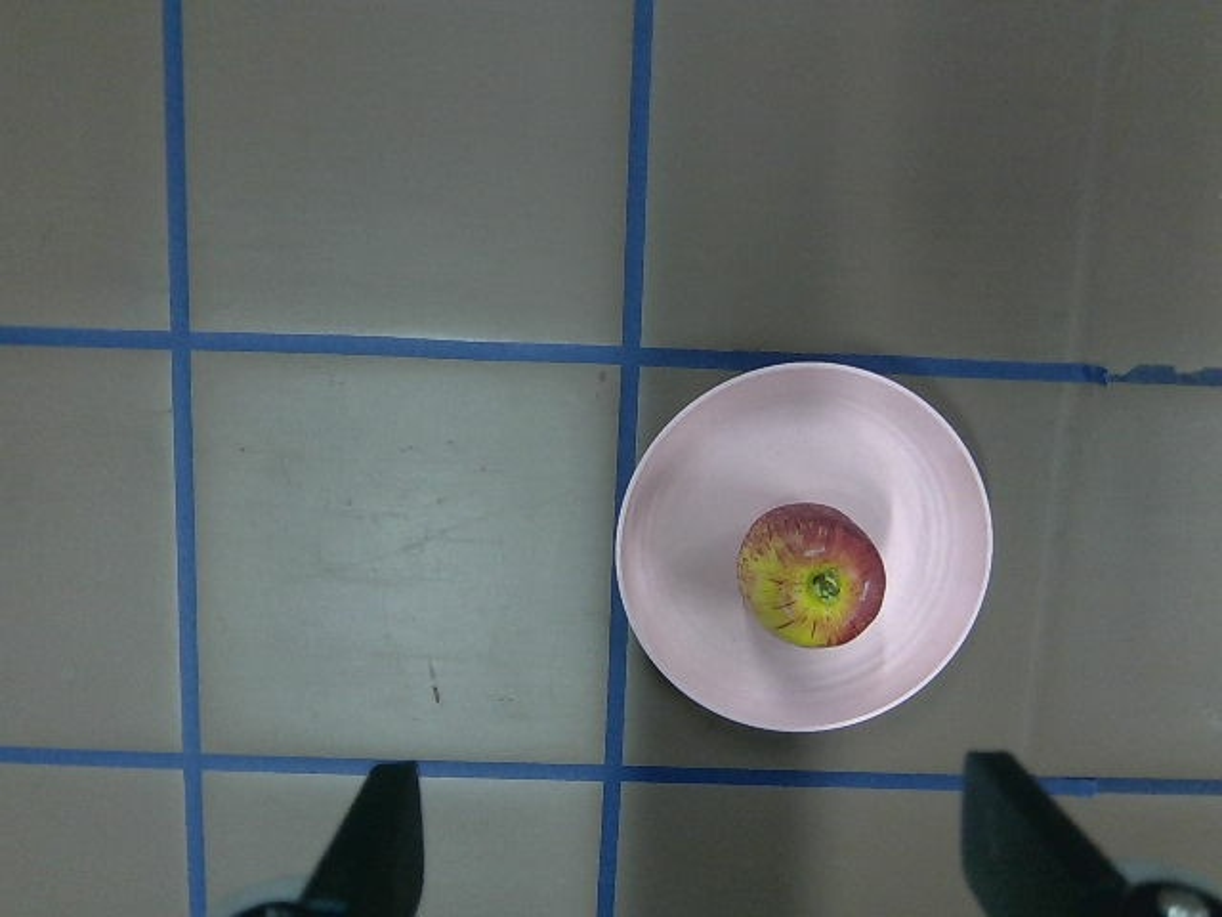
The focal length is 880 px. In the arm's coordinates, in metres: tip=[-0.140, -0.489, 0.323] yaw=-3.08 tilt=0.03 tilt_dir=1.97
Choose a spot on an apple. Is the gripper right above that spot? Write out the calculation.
Apple: pixel (812, 577)
Going straight down, the gripper lands at: (634, 492)
Error right in the picture ~ 0.083 m
Error up in the picture ~ -0.034 m
Picture right, in the arm's axes = (cos(yaw), sin(yaw)) = (cos(-3.08), sin(-3.08)) = (-0.998, -0.062)
Picture up, in the arm's axes = (-sin(yaw), cos(yaw)) = (0.062, -0.998)
Move = error right * picture right + error up * picture up = 0.083 * (-0.998, -0.062) + (-0.034) * (0.062, -0.998) = (-0.085, 0.029) m
Target = tip + move = (-0.140, -0.489) + (-0.085, 0.029) = (-0.225, -0.460) m
Length of the move = sqrt((-0.085)**2 + 0.029**2) = 0.090 m
Lined up (within 0.02 m)? 0.090 >= 0.02, so no
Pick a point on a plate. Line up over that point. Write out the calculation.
Plate: pixel (833, 434)
Going straight down, the gripper lands at: (634, 492)
Error right in the picture ~ 0.109 m
Error up in the picture ~ 0.026 m
Picture right, in the arm's axes = (cos(yaw), sin(yaw)) = (cos(-3.08), sin(-3.08)) = (-0.998, -0.062)
Picture up, in the arm's axes = (-sin(yaw), cos(yaw)) = (0.062, -0.998)
Move = error right * picture right + error up * picture up = 0.109 * (-0.998, -0.062) + 0.026 * (0.062, -0.998) = (-0.107, -0.033) m
Target = tip + move = (-0.140, -0.489) + (-0.107, -0.033) = (-0.247, -0.522) m
Length of the move = sqrt((-0.107)**2 + (-0.033)**2) = 0.112 m
Lined up already (within 0.02 m)? 0.112 >= 0.02, so no
